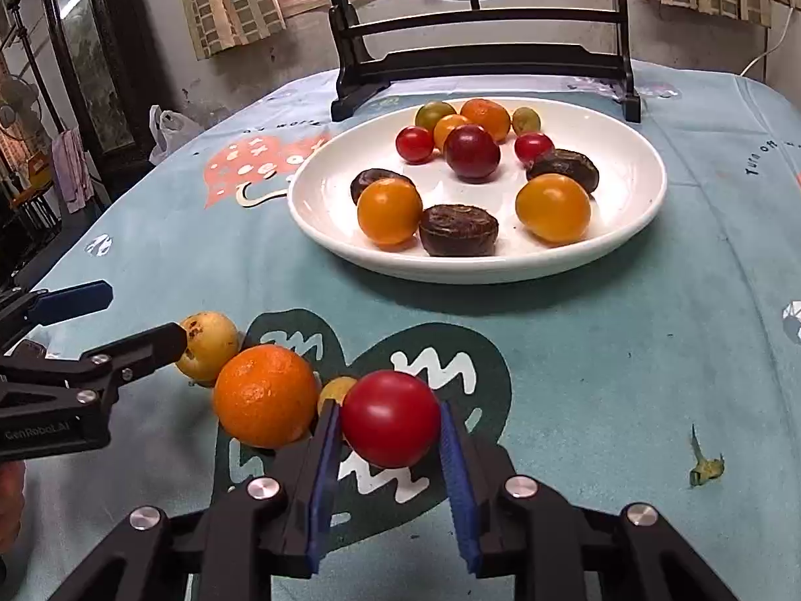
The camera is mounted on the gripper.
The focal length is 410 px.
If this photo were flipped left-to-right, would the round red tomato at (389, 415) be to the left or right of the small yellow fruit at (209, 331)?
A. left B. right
A. left
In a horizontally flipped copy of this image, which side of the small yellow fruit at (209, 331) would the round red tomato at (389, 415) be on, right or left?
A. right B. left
B. left
